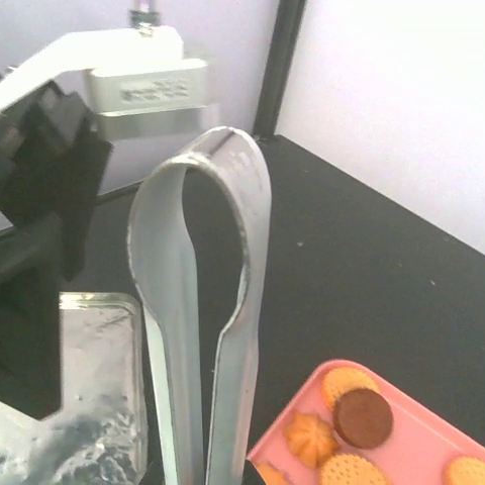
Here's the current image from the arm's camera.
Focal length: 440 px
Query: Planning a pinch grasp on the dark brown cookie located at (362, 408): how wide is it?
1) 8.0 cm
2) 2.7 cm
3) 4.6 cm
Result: 3
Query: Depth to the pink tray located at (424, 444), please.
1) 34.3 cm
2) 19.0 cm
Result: 1
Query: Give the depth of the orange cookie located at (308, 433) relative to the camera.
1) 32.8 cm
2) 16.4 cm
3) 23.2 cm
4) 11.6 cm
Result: 1
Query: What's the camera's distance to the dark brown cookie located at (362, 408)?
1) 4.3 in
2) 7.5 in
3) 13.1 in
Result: 3
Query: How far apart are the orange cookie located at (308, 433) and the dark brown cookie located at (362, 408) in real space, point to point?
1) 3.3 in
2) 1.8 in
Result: 2
